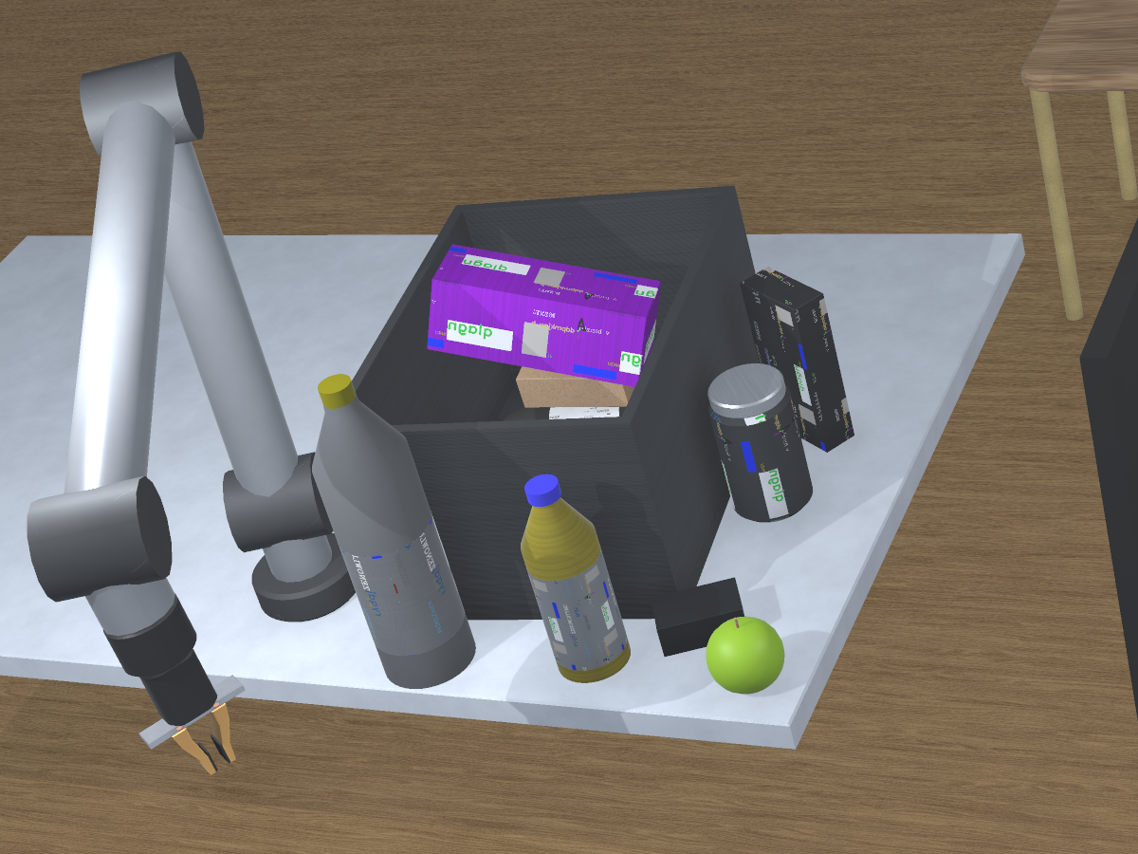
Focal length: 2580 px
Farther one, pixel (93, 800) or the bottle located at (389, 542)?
Pixel (93, 800).
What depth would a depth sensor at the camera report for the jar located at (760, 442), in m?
Roughly 2.38 meters.
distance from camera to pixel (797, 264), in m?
Roughly 2.82 meters.
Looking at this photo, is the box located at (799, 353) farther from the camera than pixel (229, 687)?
Yes.
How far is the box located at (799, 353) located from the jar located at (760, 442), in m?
Roughly 0.12 meters.
